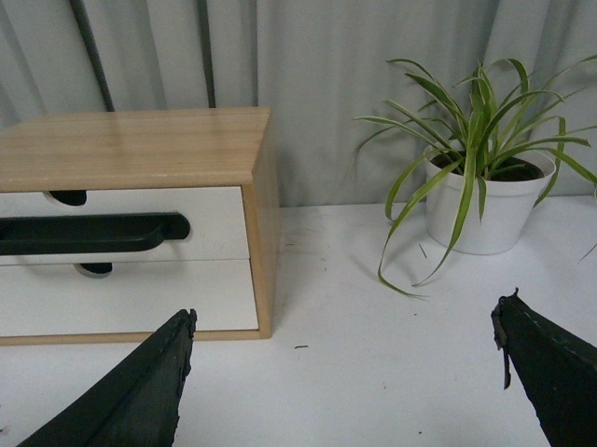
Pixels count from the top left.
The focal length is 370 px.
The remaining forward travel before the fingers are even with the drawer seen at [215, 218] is 8.9 in.
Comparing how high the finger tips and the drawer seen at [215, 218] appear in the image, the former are lower.
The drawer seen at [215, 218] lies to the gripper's left.
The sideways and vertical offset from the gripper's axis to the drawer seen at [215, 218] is 3.4 in to the left and 3.7 in down.
